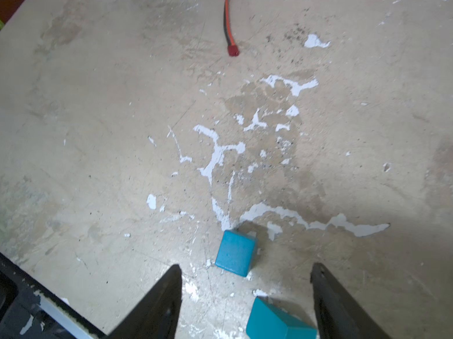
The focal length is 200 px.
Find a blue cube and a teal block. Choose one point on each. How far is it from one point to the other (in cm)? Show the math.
Blue cube: pixel (236, 252), depth ≈ 16.9 cm
Teal block: pixel (278, 322), depth ≈ 15.8 cm
Gap across the image ≈ 5.9 cm
Depth gap = 16.9 - 15.8 = 1.1 cm
Total distance = √(gap across the image² + depth gap²) = √(5.9² + 1.1²) = 6.0 cm
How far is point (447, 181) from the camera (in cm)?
18.6
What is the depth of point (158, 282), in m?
0.080
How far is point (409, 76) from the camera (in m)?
0.220
